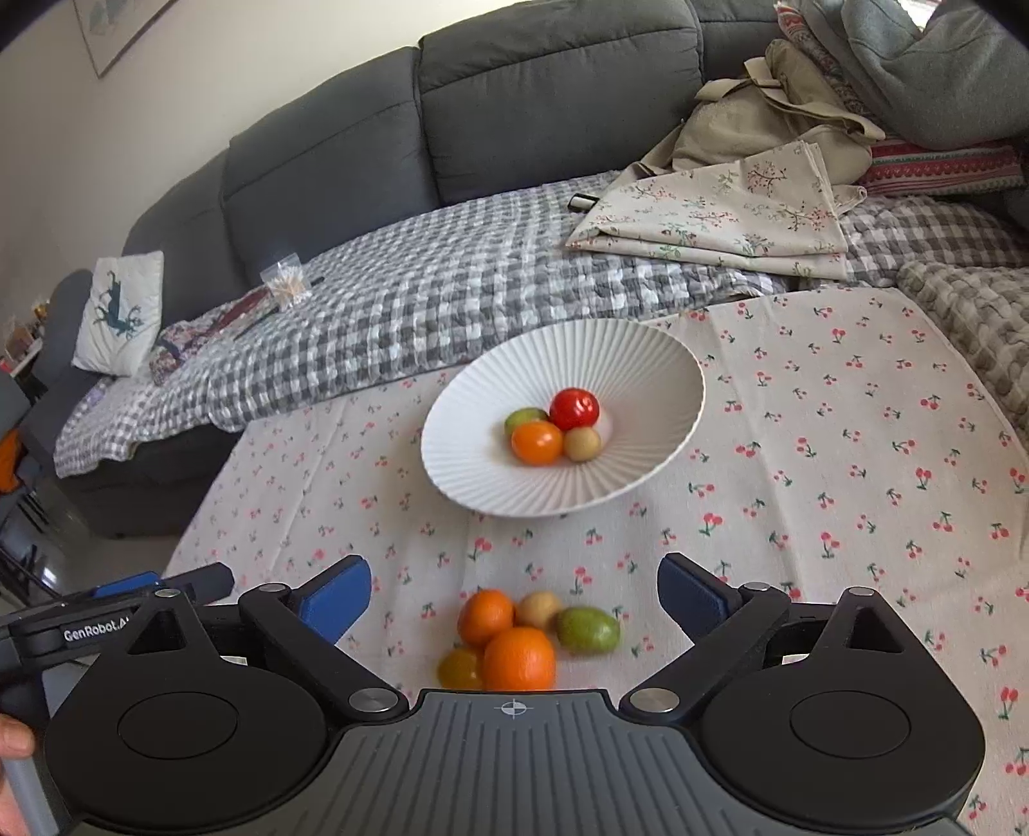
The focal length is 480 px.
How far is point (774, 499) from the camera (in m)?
0.270
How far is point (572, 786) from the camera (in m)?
0.042
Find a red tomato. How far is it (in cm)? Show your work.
Location: (573, 408)
Endpoints: (549, 413), (598, 403)
Span in pixels = √((598 - 549)² + (413 - 403)²) = 50 px
Physical span ≈ 3.6 cm
Depth = focal length · physical span / span in pixels = 480 · 3.6 / 50 = 34.6 cm
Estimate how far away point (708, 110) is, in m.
0.573
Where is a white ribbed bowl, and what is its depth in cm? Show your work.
Location: (644, 379)
Endpoints: (424, 464), (701, 372)
Span in pixels = √((701 - 424)² + (464 - 372)²) = 292 px
Physical span ≈ 20.9 cm
Depth = focal length · physical span / span in pixels = 480 · 20.9 / 292 = 34.4 cm
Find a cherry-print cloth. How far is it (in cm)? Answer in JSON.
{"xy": [848, 451], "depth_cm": 26.8}
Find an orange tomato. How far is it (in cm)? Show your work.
Location: (537, 442)
Endpoints: (510, 443), (563, 443)
Span in pixels = 563 - 510 = 53 px
Physical span ≈ 3.7 cm
Depth = focal length · physical span / span in pixels = 480 · 3.7 / 53 = 33.5 cm
